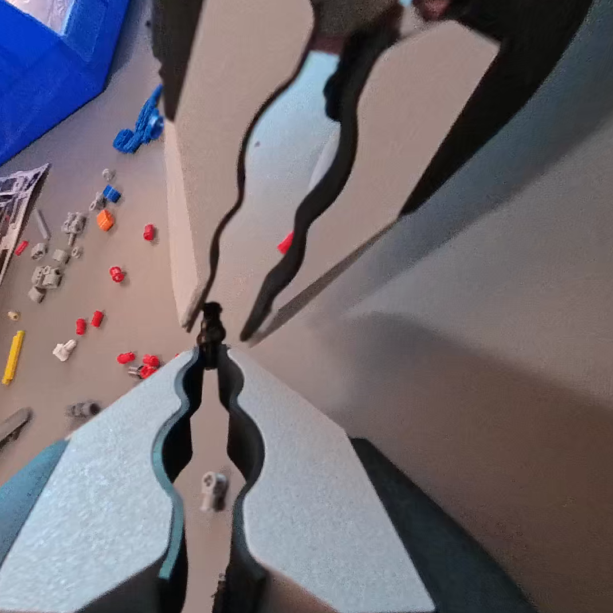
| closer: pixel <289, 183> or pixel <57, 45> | pixel <289, 183> |
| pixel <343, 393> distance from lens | 17.5 cm |
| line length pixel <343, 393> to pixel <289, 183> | 11.6 cm |
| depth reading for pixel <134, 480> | 7.5 cm |
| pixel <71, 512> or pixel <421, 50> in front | pixel <71, 512> |
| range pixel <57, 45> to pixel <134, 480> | 41.4 cm |
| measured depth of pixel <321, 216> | 14.1 cm |
